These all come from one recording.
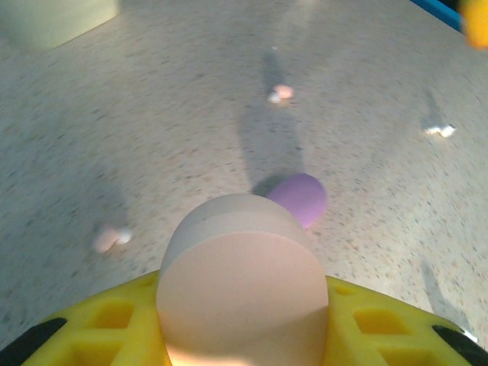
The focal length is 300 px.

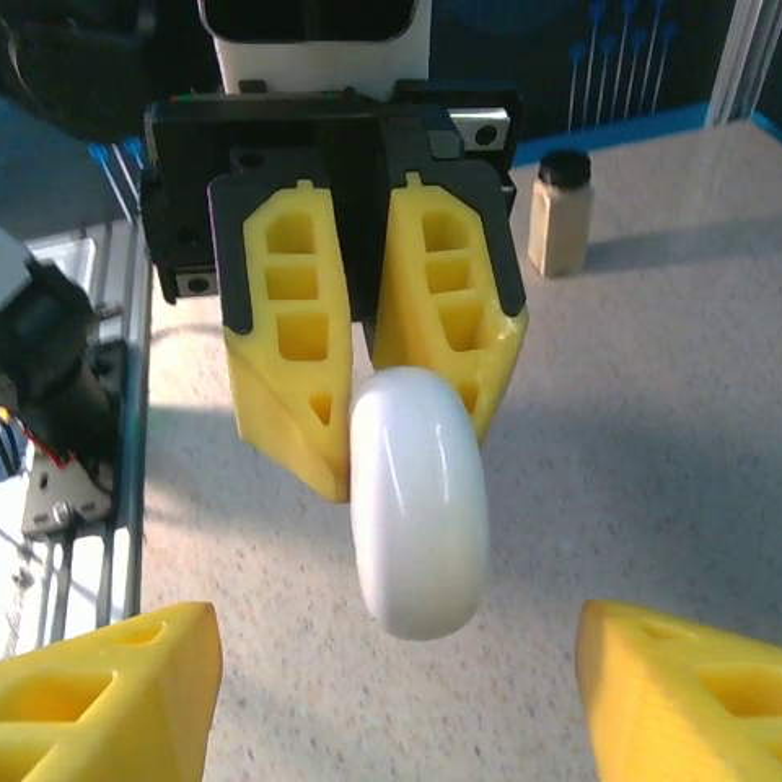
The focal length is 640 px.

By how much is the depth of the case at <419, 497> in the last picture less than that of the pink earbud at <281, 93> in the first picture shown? 21.1 centimeters
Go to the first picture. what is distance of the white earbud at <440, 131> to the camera roughly 34.6 centimeters
